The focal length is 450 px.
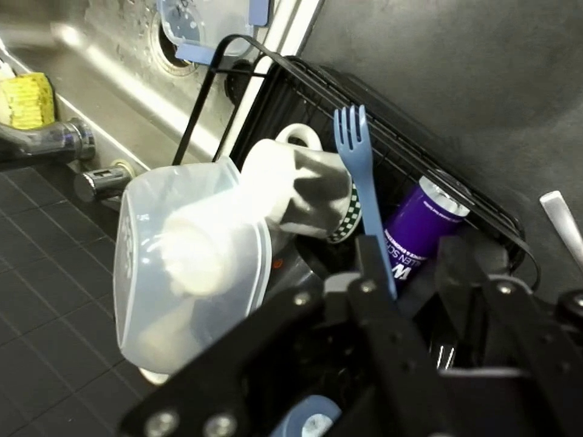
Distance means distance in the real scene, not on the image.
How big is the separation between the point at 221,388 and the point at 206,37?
2.180 feet

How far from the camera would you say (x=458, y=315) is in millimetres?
144

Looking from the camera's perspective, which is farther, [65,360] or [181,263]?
[65,360]

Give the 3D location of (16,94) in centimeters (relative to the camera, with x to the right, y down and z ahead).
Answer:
(-39.0, -17.6, 67.3)

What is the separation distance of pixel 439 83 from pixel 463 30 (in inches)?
1.89

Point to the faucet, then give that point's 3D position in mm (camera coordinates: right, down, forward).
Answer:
(14, 149), at (-348, -88, 596)

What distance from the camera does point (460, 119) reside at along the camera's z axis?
40.3 cm

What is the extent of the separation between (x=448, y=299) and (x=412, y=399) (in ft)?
0.299

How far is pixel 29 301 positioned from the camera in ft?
1.909

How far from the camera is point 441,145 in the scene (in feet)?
1.373

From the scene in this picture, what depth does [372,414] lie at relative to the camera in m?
0.082

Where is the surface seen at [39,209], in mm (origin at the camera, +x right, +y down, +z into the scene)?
(-378, -14, 710)

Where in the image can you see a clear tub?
[183, 189]

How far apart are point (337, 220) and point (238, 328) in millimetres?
284

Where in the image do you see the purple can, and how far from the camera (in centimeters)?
[421, 224], 35.0 centimeters

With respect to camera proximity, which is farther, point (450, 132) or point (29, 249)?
point (29, 249)

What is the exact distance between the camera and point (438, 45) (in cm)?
39.6

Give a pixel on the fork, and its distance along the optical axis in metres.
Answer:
(368, 200), 0.342 metres

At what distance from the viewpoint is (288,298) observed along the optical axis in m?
0.118

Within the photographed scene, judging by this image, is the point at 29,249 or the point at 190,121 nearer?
the point at 190,121

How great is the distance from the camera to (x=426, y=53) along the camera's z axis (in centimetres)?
40.3

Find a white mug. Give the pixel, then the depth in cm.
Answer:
(318,194), 36.9 cm
